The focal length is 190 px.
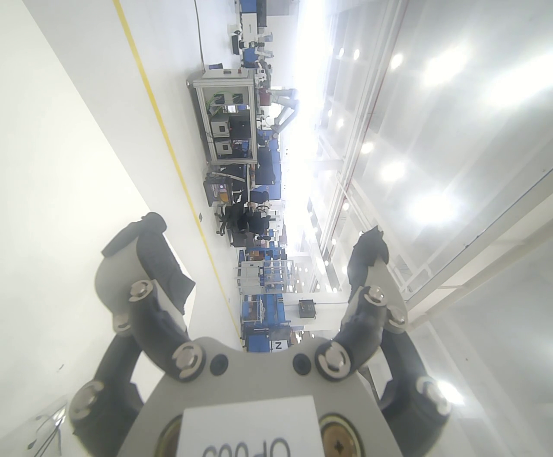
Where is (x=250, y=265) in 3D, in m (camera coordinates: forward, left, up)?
(5.824, 0.460, -1.162)

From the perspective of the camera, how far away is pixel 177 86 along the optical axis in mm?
2211

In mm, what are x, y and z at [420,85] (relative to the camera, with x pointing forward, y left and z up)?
(4153, -3336, 3059)

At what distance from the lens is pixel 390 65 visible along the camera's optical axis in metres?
4.733

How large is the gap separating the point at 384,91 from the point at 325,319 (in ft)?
21.650

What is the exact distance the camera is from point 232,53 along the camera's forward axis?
3847 mm

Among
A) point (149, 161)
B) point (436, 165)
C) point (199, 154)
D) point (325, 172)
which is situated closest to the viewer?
point (149, 161)

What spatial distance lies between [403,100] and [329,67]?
8.236 feet

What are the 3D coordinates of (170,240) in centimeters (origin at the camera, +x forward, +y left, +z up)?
(200.4, 99.1, -14.2)

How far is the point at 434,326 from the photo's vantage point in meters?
4.649

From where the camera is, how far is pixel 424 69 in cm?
405.4

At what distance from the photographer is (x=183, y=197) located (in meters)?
2.342

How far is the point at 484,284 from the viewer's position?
12.634ft

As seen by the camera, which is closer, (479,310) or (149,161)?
(149,161)

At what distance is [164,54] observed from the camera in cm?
196.0

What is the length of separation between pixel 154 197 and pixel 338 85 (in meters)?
6.783

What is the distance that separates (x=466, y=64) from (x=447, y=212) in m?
2.656

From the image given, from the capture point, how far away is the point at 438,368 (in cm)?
438.1

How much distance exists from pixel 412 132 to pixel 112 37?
5513mm

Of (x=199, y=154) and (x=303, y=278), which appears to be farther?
(x=303, y=278)

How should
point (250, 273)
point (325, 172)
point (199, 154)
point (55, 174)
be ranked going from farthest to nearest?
1. point (325, 172)
2. point (250, 273)
3. point (199, 154)
4. point (55, 174)

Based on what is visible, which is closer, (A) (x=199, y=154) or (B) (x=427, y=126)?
(A) (x=199, y=154)

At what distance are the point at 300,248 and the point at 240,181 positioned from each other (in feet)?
15.072
